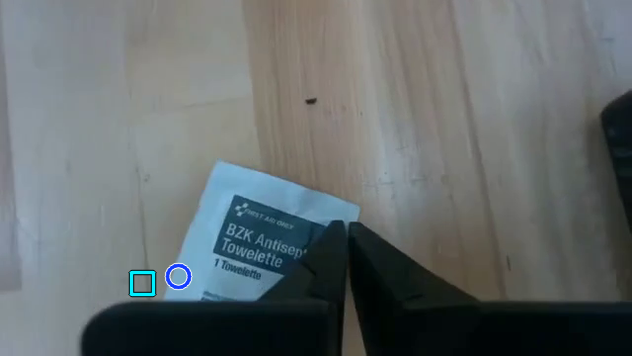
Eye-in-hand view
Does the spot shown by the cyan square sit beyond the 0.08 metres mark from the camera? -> Yes
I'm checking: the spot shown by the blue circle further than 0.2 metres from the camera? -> No
